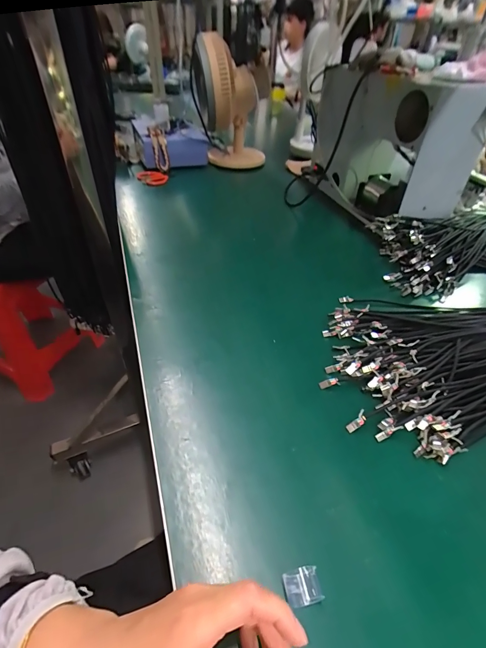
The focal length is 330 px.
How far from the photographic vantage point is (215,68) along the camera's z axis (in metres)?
0.866

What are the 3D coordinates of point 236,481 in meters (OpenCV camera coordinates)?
(-0.006, 0.159, 0.335)

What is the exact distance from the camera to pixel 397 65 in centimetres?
69.1

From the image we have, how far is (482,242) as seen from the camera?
63.4cm

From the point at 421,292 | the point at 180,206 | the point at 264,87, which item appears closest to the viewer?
the point at 421,292

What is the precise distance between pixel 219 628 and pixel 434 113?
28.97 inches

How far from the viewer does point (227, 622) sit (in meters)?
0.193

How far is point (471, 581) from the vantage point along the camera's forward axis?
28.1 centimetres

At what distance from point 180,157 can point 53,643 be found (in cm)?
102.9

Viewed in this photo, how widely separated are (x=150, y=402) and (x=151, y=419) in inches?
0.93

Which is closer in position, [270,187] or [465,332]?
[465,332]

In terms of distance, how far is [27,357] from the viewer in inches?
44.72

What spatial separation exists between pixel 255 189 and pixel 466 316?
2.389 ft

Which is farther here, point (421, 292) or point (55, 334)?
point (55, 334)

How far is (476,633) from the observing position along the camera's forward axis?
25.9 centimetres

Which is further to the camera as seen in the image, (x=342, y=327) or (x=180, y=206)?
(x=180, y=206)

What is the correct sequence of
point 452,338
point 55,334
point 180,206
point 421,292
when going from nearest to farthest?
point 452,338 → point 421,292 → point 180,206 → point 55,334

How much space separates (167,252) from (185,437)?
1.343ft

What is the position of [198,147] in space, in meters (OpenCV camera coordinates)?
(-0.133, -0.524, 0.989)

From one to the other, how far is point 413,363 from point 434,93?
45.8 cm

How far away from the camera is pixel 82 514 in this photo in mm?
1023

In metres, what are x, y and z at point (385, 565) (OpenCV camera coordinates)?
(0.125, 0.212, 0.292)

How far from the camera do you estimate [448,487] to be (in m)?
0.336
